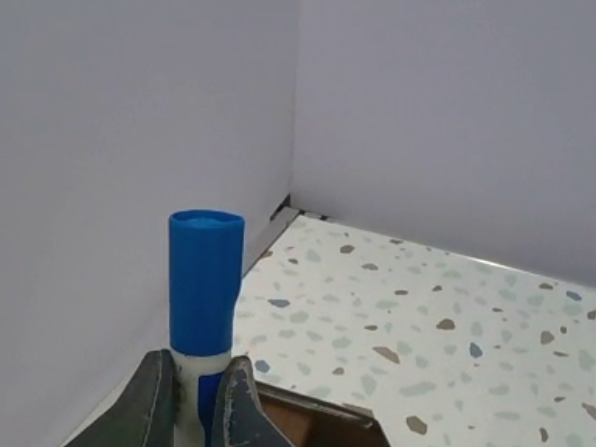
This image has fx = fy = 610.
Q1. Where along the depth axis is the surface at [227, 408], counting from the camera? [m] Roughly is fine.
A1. Roughly 0.10 meters.

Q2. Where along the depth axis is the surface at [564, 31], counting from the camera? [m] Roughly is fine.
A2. Roughly 0.60 meters.

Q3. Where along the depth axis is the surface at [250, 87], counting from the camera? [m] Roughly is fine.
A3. Roughly 0.63 meters.

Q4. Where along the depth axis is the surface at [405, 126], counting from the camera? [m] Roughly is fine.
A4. Roughly 0.70 meters.

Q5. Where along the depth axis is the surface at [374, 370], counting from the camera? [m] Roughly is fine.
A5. Roughly 0.52 meters.

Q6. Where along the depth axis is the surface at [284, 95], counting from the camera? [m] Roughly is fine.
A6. Roughly 0.72 meters.

